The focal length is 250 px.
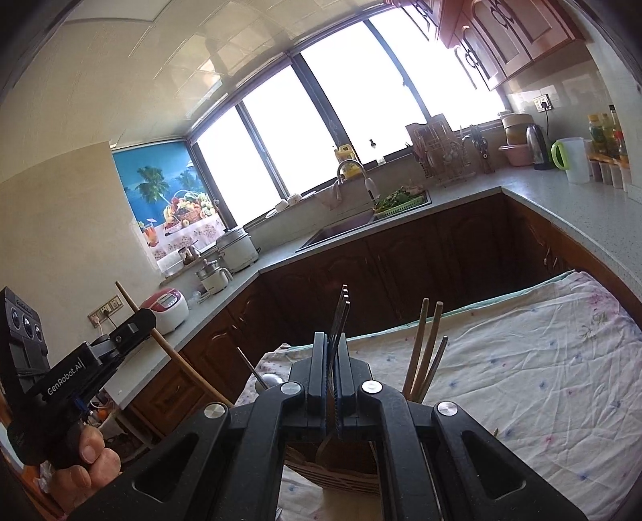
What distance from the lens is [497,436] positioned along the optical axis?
0.631ft

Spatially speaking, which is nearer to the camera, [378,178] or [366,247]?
[366,247]

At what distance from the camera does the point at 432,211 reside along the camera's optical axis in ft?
3.32

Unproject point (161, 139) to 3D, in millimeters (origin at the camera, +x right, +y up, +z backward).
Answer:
(-1556, 1283, -1684)

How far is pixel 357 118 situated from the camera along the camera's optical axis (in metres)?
1.55

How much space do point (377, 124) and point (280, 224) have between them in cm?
109.9

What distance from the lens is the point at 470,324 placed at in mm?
381

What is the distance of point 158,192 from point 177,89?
872 mm

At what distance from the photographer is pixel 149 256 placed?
139.2cm

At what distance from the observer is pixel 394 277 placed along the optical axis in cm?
123.3

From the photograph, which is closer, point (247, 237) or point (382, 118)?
point (382, 118)

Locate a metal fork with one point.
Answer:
(341,317)

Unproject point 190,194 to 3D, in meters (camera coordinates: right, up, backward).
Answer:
(-1.244, 0.735, -1.941)

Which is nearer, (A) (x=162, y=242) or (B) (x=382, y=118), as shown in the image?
(B) (x=382, y=118)

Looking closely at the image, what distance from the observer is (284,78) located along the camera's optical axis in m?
1.53

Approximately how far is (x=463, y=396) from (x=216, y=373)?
111.7 centimetres

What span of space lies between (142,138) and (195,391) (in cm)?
206.5

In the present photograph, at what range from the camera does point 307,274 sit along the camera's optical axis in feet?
4.58
